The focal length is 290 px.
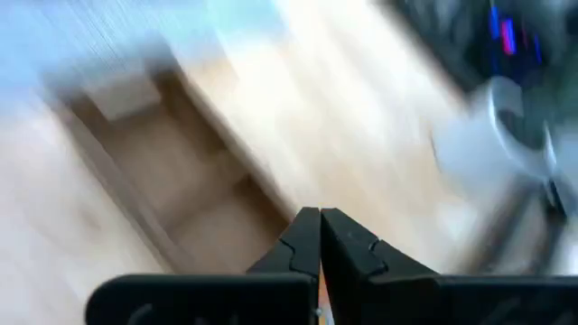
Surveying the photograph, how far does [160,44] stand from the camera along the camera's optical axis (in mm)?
265

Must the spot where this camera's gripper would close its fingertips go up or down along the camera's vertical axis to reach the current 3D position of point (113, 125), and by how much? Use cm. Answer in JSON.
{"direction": "up", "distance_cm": 4.7}

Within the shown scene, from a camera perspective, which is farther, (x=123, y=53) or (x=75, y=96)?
(x=123, y=53)

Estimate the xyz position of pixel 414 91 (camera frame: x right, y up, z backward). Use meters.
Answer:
(0.170, 0.100, -0.401)

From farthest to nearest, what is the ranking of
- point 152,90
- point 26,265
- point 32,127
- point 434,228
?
1. point 434,228
2. point 152,90
3. point 32,127
4. point 26,265

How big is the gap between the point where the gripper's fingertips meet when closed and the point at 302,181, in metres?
0.159

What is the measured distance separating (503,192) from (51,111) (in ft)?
1.630

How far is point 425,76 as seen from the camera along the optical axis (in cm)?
43.1

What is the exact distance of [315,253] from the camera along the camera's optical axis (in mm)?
67

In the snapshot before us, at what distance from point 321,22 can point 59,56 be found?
28.9 cm

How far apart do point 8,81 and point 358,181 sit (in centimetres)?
29.2

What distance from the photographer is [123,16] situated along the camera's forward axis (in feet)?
0.856

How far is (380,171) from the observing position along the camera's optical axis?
0.314 m

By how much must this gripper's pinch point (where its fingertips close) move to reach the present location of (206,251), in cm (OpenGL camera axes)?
(-7.2, -4.5, -10.1)

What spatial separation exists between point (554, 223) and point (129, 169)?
1.698 ft

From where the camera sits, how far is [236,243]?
221 mm

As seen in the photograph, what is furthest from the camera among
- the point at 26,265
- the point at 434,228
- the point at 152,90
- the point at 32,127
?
the point at 434,228

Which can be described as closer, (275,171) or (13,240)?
(13,240)

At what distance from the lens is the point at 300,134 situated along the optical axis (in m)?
0.289

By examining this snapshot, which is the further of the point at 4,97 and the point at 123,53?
the point at 123,53

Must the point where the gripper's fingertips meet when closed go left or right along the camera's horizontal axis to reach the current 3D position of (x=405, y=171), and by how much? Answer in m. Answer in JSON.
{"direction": "right", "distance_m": 0.119}

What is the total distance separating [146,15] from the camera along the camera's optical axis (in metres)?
0.272

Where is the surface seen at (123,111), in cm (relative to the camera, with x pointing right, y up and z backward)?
(-13.1, 4.1, -22.7)

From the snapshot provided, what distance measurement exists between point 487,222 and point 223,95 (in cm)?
34.0

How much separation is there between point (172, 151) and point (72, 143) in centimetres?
6.6

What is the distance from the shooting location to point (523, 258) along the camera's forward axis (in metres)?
0.341

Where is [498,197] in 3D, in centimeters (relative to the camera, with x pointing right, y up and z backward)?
(27.3, -4.4, -38.0)
